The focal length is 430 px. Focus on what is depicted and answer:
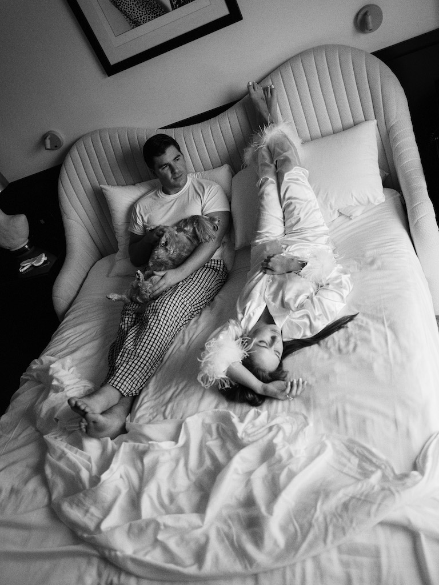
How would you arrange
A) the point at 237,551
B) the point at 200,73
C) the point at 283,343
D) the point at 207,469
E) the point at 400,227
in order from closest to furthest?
1. the point at 237,551
2. the point at 207,469
3. the point at 283,343
4. the point at 400,227
5. the point at 200,73

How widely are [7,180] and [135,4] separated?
4.90 ft

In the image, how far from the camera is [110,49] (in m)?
2.47

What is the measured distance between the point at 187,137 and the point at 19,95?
1159 millimetres

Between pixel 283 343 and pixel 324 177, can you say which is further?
pixel 324 177

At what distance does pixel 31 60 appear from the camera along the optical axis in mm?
2607

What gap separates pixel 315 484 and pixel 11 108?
2872 mm

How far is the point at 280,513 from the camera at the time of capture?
41.1 inches

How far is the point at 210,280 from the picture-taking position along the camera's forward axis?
2080mm

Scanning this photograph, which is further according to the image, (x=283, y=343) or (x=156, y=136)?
(x=156, y=136)

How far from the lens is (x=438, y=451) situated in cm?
110

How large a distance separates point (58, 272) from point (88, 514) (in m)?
1.83

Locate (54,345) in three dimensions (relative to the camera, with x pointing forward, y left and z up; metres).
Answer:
(2.12, 0.82, -0.26)

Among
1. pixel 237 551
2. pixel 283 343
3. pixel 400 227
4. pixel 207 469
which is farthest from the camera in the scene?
pixel 400 227

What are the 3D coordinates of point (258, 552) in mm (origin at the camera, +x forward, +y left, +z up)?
(989, -89, -601)

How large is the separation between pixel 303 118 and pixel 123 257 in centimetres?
129

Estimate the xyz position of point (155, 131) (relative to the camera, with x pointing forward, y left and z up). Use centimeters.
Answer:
(258, 38, 97)

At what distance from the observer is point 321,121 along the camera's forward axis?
2318mm

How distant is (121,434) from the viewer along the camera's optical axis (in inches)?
60.2

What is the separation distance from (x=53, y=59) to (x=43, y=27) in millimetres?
166

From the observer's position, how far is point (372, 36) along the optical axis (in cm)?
222

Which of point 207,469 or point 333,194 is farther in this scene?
point 333,194

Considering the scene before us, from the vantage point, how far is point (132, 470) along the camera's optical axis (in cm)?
130
